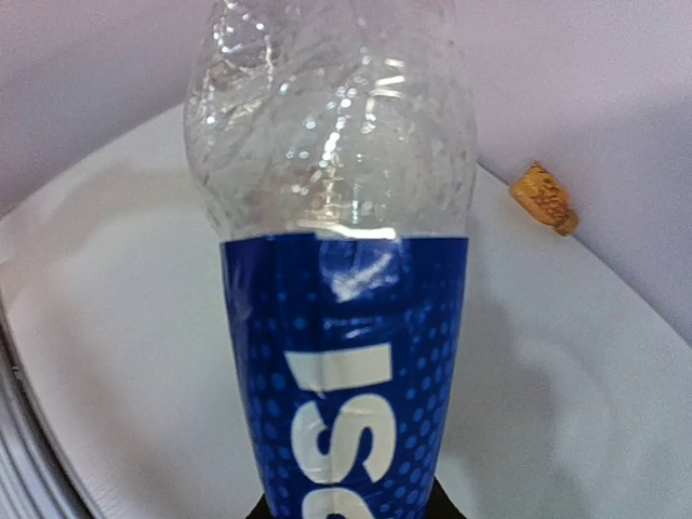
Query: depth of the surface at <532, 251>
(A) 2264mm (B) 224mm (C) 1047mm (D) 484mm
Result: (D) 484mm
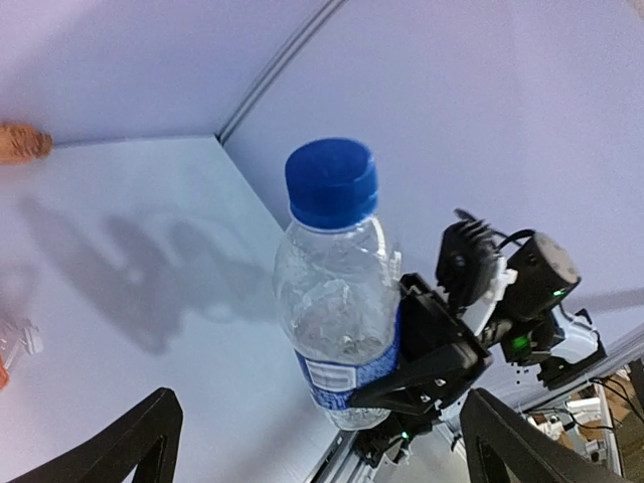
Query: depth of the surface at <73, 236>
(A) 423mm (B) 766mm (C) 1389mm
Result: (A) 423mm
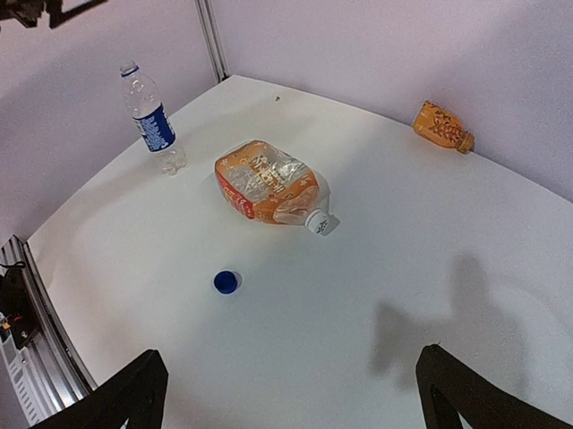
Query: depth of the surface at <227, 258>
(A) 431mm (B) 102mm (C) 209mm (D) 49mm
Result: (A) 431mm
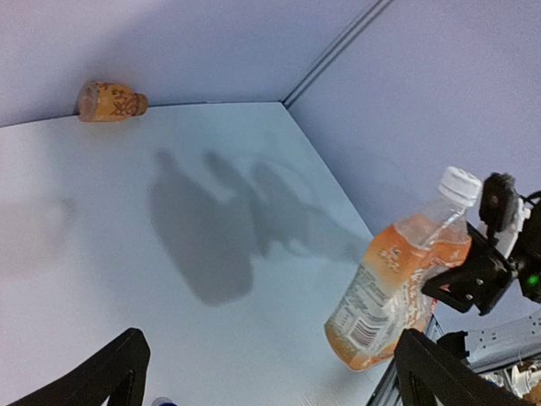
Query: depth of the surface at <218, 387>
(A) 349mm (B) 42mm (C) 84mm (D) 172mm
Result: (A) 349mm
